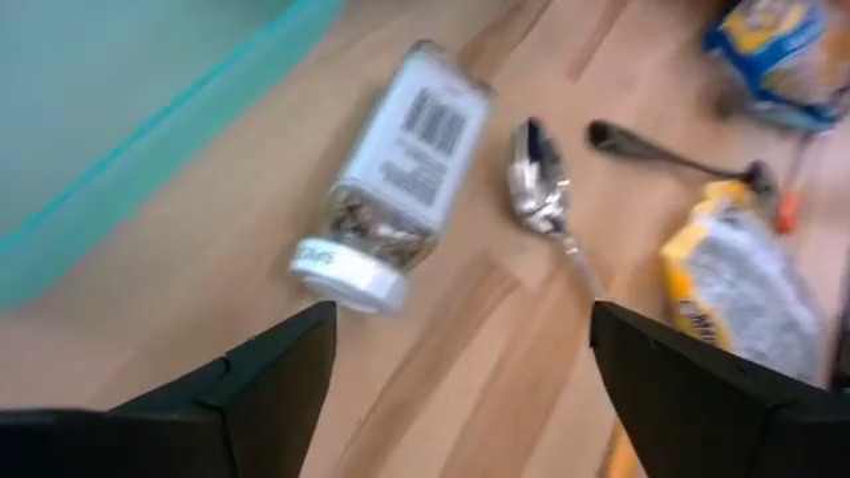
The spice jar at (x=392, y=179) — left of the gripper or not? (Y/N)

Y

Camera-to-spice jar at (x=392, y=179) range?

About 6.1 in

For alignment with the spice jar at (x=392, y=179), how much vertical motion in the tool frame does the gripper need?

Up 0.9 in

